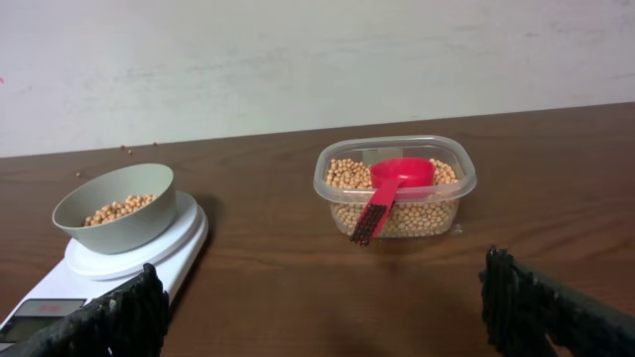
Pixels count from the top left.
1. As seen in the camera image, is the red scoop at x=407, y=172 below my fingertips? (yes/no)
no
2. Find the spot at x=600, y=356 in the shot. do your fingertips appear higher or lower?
higher
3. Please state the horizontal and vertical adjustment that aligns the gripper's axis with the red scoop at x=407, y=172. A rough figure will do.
10 cm to the right and 6 cm down
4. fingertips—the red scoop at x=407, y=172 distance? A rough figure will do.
26 cm
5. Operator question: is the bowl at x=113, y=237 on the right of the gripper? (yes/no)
no
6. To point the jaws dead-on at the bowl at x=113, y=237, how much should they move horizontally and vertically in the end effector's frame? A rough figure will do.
19 cm to the left and 11 cm down
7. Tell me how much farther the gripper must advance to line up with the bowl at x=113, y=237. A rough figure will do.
18 cm
